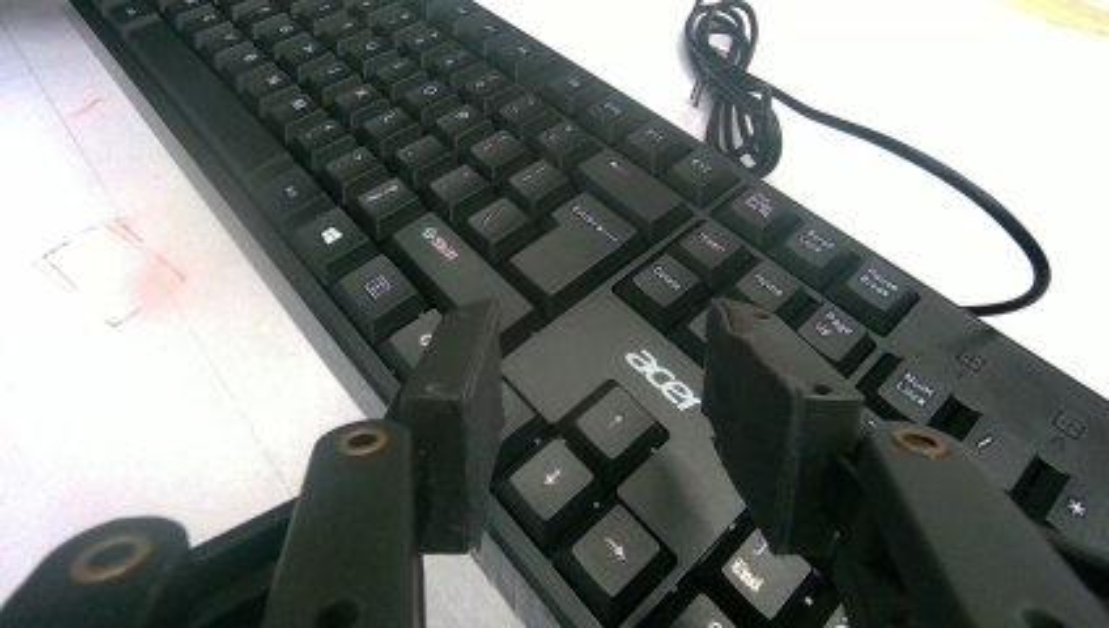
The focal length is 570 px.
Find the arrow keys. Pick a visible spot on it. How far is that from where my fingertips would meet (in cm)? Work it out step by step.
Where the fingertips would meet: pixel (598, 346), depth ~ 11.2 cm
Arrow keys: pixel (576, 477), depth ~ 11.9 cm
Ahead = object depth - fingertip depth = 11.9 - 11.2 = 0.7 cm
Right of the fingertips ~ -0.4 cm
Down from the fingertips ~ 2.8 cm
Total distance = sqrt(ahead**2 + right**2 + down**2) = sqrt(0.7**2 + (-0.4)**2 + 2.8**2) = 2.9 cm
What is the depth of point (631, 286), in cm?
14.8
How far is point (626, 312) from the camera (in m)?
0.147
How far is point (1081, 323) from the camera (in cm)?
17.3
